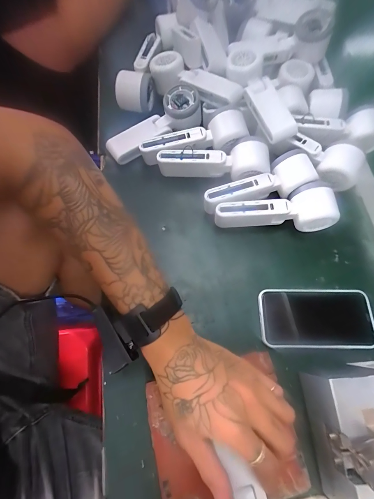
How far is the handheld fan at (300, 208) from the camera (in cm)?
36.6
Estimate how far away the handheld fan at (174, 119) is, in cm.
41.2
